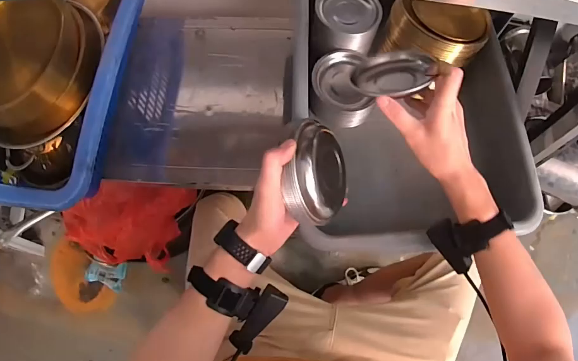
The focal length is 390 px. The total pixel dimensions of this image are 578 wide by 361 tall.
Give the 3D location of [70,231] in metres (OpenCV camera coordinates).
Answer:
(-0.541, 0.145, 0.845)

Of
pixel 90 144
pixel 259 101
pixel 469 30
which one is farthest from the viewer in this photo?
pixel 259 101

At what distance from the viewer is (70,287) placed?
3.494 ft

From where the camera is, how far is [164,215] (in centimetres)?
83.9

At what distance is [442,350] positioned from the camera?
0.564 metres

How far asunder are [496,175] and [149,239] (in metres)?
0.730

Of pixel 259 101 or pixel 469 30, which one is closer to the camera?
pixel 469 30

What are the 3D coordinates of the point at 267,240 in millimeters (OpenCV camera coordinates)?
(-23, 62, 400)

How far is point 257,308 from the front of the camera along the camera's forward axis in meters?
0.412

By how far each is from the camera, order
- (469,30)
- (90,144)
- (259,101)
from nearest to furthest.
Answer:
1. (90,144)
2. (469,30)
3. (259,101)

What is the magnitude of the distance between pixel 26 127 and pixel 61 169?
0.339 ft

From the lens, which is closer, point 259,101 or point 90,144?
point 90,144

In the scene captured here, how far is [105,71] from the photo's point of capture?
49.1cm

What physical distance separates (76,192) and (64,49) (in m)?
0.193

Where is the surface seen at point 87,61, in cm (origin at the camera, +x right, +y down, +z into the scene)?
(-32.9, -17.3, 54.0)

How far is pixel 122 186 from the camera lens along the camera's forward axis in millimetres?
800

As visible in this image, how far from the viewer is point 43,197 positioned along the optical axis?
0.429 meters

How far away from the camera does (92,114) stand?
46.8cm

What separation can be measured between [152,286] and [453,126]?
0.944 meters

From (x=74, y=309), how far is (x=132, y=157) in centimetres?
70.6

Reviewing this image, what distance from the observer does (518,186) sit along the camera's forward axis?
51.6 cm

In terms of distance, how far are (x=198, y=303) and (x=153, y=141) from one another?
0.408 metres
